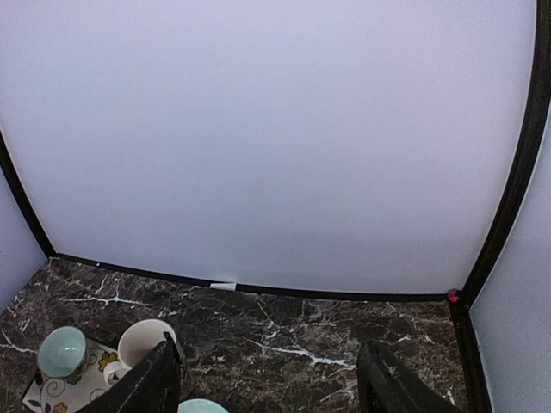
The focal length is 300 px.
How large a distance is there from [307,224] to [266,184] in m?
0.11

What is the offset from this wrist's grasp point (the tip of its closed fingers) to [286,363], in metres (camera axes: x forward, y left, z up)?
(0.379, -0.033, -0.225)

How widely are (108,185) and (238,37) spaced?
42.5 centimetres

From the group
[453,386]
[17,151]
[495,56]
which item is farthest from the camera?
[17,151]

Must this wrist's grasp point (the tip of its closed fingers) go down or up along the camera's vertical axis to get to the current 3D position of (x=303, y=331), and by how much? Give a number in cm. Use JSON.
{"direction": "down", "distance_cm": 18.6}

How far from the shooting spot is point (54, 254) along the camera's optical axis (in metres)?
0.80

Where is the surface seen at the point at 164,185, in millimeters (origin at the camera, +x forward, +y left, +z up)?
(561, 205, 43)

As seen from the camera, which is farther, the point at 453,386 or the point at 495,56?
the point at 453,386

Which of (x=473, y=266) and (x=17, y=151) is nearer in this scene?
(x=473, y=266)

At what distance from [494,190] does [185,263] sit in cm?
67.3

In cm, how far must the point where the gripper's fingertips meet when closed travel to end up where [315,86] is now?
39.7

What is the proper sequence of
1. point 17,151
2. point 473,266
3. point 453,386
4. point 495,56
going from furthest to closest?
point 17,151 > point 473,266 > point 453,386 > point 495,56

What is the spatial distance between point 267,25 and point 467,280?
0.64m

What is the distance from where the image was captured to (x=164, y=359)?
0.08 m

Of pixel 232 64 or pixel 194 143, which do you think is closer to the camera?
pixel 232 64

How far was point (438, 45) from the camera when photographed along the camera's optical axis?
0.33m

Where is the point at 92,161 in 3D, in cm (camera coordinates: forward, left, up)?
(56.8, 38.5, 10.1)

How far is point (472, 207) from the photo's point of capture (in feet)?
1.48

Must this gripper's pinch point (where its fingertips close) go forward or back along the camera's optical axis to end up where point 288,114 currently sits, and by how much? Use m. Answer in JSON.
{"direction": "forward", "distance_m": 0.347}

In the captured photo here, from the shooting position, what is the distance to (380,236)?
1.725 ft

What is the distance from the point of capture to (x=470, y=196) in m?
0.44

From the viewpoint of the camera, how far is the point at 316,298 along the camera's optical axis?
0.60 meters

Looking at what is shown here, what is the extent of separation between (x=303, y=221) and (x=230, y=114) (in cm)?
23.2

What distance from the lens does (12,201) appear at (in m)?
0.66

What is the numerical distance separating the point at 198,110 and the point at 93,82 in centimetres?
23.4

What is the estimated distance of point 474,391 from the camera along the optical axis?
1.203 feet

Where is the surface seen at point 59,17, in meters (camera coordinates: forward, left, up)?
(0.396, 0.407, 0.372)
